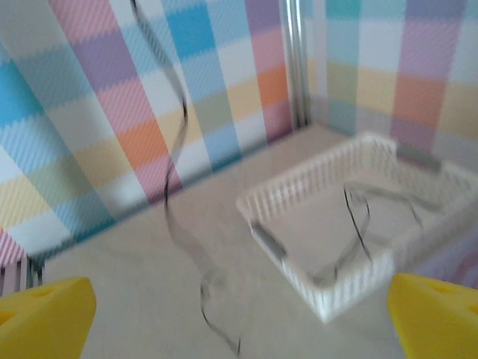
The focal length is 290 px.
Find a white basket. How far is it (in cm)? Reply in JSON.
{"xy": [449, 186], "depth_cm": 43.6}
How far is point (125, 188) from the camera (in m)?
0.646
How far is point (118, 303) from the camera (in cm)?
46.2
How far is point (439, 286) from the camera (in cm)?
8.0
